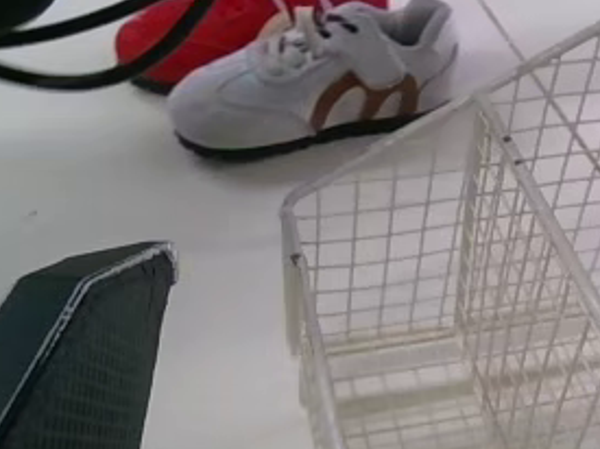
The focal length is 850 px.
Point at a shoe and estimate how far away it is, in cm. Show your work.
Position in the image: (352, 70)
Edges: (169, 106), (457, 47)
Span in pixels = √((457 - 169)² + (106 - 47)²) = 294 px
Real span ≈ 16.8 cm
Depth = focal length × real span / span in pixels = 850 × 16.8 / 294 = 48.6 cm
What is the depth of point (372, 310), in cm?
35.7
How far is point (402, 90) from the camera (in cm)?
47.4
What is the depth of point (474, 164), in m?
0.330
